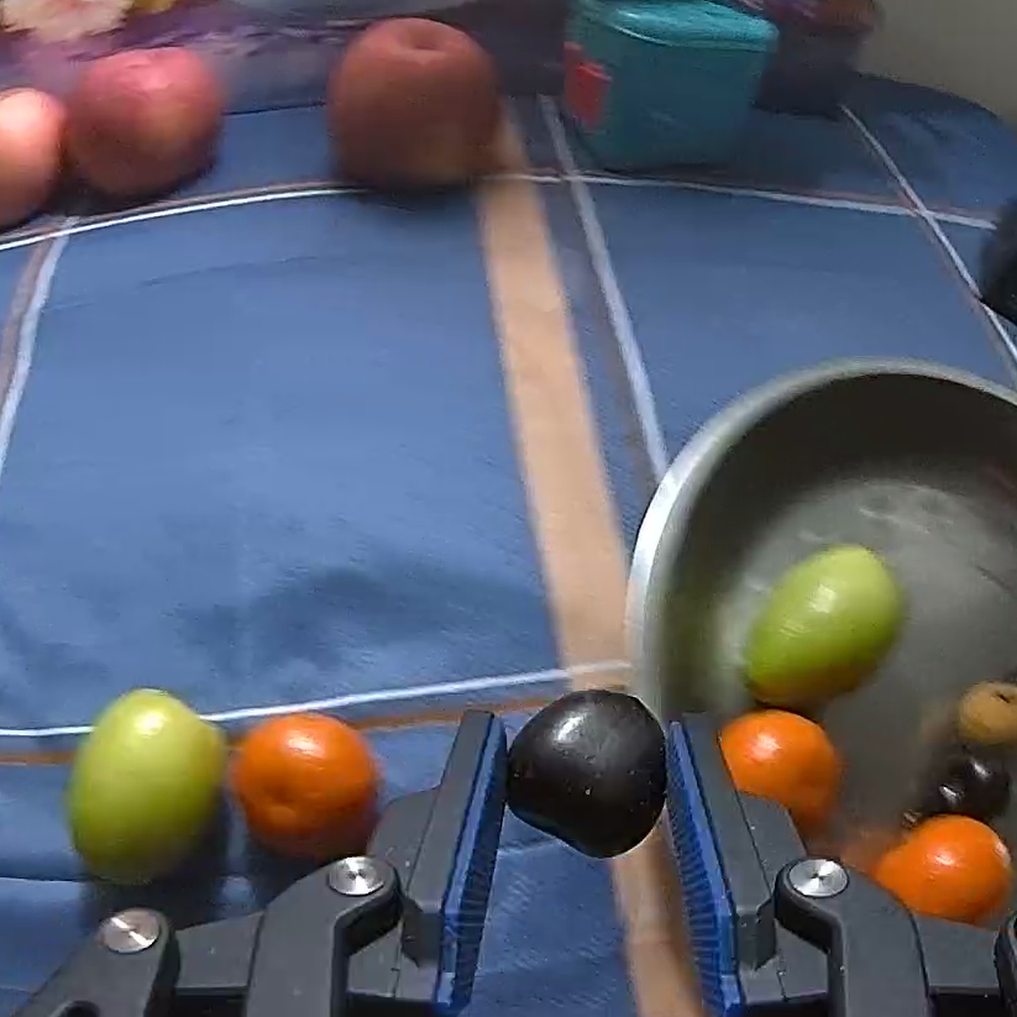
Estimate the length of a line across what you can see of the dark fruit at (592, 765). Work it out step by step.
True size ≈ 2.6 cm
Edge pixels: (555, 835), (630, 696)
Size in the image = √((630 − 555)² + (835 − 696)²) = 158 px
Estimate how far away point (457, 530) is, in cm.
22.6
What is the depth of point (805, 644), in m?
0.20
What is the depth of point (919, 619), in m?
0.24
